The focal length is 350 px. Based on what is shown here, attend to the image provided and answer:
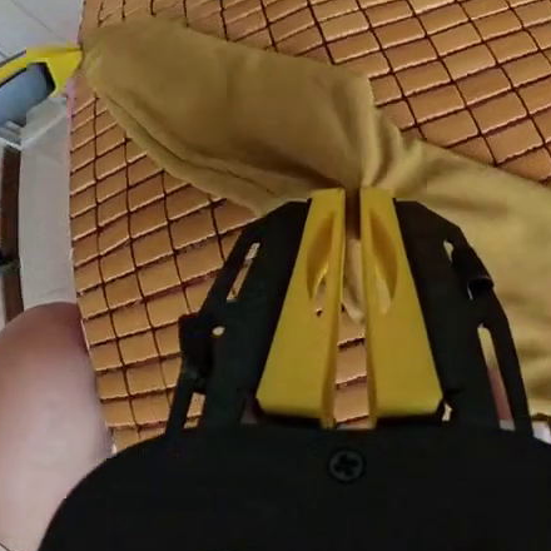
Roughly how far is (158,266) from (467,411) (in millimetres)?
254

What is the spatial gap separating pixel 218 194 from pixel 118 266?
11.3cm

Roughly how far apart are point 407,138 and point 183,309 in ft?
0.668

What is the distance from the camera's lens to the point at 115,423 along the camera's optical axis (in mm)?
289

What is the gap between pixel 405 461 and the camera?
5.0 cm

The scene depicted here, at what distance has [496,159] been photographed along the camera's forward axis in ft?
0.624

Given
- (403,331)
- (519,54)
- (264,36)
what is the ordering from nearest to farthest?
(403,331), (519,54), (264,36)

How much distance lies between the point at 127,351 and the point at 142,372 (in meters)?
0.022

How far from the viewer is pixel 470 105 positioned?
0.642ft

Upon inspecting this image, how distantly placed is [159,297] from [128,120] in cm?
15.8

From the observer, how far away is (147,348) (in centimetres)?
27.7

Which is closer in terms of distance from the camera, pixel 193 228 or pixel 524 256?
pixel 524 256

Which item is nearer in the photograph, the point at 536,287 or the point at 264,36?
the point at 536,287

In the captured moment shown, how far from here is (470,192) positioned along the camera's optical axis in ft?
0.612

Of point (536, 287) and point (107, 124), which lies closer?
point (536, 287)

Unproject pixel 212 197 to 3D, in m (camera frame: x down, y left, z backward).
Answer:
(-0.056, 0.048, -0.257)

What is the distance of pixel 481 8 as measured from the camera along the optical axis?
18.7 cm

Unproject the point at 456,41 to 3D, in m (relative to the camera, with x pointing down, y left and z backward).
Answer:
(-0.172, -0.132, -0.197)

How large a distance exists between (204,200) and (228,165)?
0.109 feet

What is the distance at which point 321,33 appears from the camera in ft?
0.769

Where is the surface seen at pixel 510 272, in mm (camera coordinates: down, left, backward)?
(4, -143, -185)

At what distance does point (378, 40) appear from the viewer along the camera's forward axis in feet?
0.717

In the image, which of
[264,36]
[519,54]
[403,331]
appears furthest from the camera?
[264,36]
